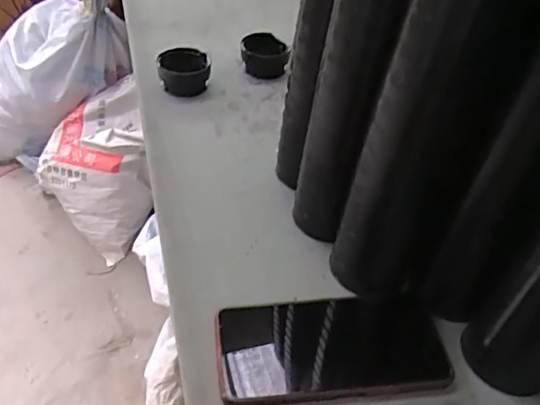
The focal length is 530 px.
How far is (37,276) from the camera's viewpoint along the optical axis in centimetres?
123.7

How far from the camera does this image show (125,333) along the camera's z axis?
3.699 ft

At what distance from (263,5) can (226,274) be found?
0.519 meters

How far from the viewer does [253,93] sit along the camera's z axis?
25.11 inches

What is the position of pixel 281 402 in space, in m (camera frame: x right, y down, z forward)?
(0.008, 0.136, 0.358)

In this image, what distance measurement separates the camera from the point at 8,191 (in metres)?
1.433

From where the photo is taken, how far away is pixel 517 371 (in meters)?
0.366

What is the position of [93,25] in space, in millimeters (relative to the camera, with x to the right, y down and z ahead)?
(-437, -438, 1291)

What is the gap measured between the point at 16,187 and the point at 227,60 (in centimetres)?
101.6

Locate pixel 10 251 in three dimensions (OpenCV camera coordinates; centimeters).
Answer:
(-63.9, 12.1, 127.7)

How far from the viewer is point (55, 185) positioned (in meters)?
1.251

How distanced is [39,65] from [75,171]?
29.4 cm

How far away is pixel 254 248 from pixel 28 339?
2.870 feet

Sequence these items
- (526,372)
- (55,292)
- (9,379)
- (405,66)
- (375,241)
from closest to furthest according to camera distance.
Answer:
(405,66), (526,372), (375,241), (9,379), (55,292)

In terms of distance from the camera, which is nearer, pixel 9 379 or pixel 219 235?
pixel 219 235

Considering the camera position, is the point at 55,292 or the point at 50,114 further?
the point at 50,114

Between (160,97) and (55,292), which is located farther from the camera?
(55,292)

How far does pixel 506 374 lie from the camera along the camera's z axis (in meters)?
0.369

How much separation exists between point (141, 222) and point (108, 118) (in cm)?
30.7

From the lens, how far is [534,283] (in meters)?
0.341

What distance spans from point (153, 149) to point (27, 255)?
88.2 cm

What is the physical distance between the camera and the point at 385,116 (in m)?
0.352

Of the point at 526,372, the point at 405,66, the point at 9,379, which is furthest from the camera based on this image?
the point at 9,379
